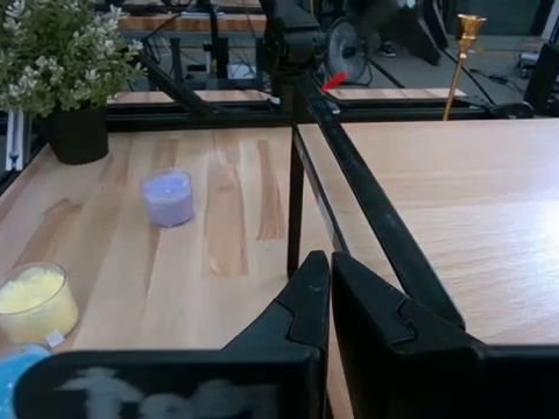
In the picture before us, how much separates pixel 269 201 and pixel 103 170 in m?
0.222

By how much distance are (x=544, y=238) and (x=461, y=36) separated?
35.5 cm

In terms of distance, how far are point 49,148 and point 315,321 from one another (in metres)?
0.583

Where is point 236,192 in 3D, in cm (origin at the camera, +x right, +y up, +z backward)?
(-5.0, 2.0, -45.9)

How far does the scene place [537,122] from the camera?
0.279 metres

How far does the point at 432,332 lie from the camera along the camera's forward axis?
0.063m

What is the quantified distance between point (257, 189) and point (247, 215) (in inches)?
2.21

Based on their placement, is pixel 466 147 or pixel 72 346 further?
pixel 72 346

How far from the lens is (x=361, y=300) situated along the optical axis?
76 millimetres

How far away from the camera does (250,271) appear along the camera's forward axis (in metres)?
0.353

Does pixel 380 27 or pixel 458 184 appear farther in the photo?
pixel 380 27

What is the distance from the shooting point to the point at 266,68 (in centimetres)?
59.9

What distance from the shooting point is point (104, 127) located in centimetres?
50.9

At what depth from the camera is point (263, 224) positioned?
411 mm

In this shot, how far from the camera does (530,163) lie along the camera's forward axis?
0.225 metres

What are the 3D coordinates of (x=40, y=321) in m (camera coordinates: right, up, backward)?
(-0.165, -0.078, -0.271)

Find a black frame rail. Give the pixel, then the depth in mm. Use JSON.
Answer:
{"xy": [373, 221], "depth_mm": 122}

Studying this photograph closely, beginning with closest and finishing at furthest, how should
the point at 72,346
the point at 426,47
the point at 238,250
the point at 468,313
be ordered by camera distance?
1. the point at 468,313
2. the point at 72,346
3. the point at 238,250
4. the point at 426,47
